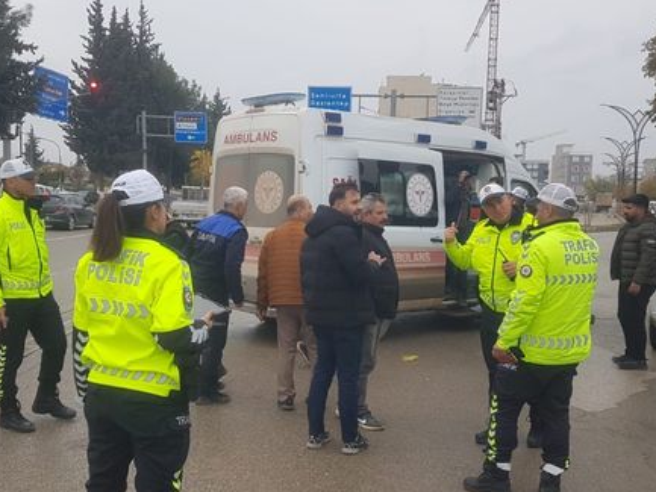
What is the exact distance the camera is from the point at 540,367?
14.5 feet

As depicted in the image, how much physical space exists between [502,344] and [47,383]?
10.8 ft

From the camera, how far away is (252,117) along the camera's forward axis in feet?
29.5

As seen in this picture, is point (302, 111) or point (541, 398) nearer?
point (541, 398)

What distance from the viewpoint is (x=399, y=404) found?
655 cm

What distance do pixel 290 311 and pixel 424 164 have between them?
12.6 ft

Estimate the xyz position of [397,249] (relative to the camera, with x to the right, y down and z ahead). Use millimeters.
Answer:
(780, 34, 9062)

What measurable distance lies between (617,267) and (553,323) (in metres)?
4.20

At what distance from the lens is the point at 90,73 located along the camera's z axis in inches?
2438

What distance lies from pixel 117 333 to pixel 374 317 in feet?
8.26

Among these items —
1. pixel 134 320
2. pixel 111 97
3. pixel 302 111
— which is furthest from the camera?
pixel 111 97

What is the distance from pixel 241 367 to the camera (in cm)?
776

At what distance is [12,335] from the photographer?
18.0 feet

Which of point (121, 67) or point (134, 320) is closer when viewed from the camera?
point (134, 320)

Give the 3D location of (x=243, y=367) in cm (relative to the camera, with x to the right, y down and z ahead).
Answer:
(-82, 117, 776)

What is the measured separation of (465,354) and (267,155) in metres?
3.02

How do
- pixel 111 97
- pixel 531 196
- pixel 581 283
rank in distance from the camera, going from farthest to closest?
pixel 111 97
pixel 531 196
pixel 581 283

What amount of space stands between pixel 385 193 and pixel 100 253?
6.21 m

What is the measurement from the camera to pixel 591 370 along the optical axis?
26.7ft

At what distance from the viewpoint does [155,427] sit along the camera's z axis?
299cm

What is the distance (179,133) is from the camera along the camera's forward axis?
153ft

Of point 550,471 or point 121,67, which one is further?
point 121,67

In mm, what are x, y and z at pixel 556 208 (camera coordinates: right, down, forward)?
(1264, -209, 4478)
